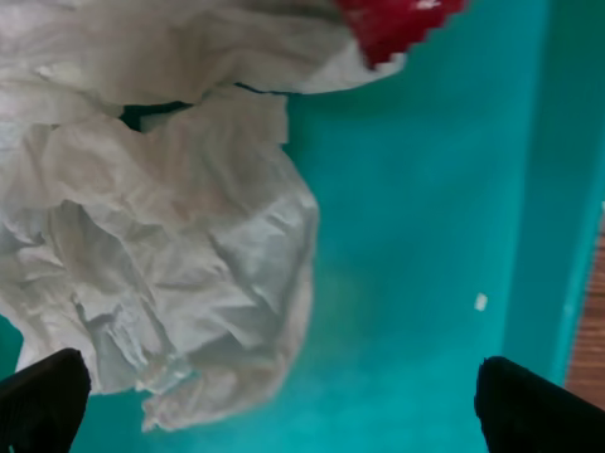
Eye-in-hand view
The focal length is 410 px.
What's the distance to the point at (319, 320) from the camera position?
5.6 in.
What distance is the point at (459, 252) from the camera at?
5.3 in.
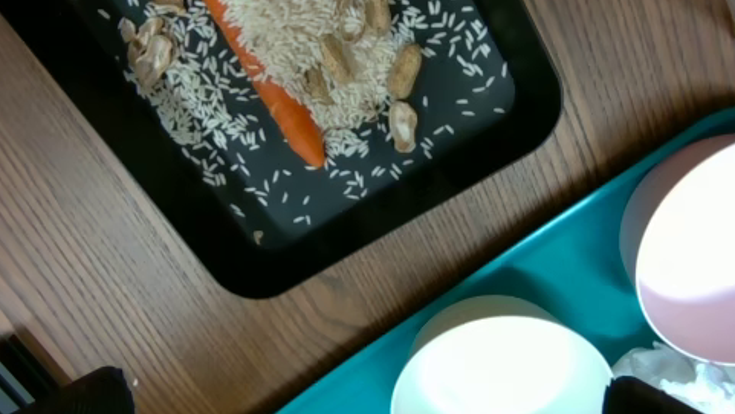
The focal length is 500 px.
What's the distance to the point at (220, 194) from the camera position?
10.8 in.
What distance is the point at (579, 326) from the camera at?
11.6 in.
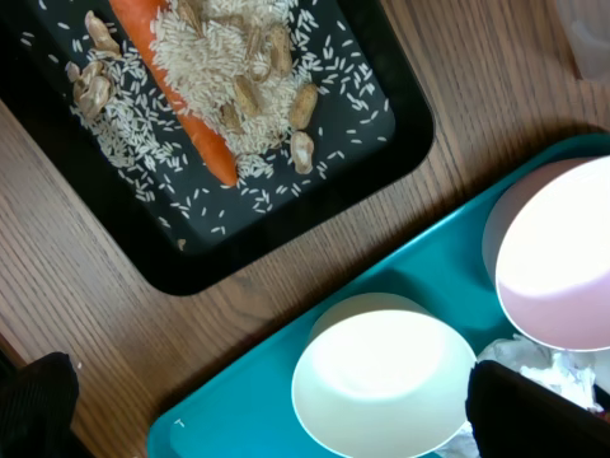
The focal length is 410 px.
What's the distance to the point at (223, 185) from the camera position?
10.3 in.
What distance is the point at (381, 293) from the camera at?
11.5 in.
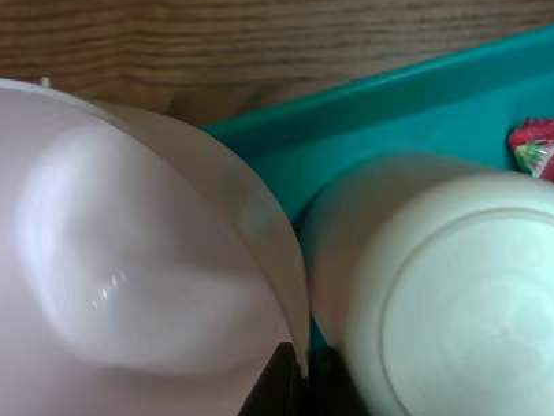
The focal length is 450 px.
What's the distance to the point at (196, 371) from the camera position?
5.3 in.
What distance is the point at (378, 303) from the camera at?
3.1 in.
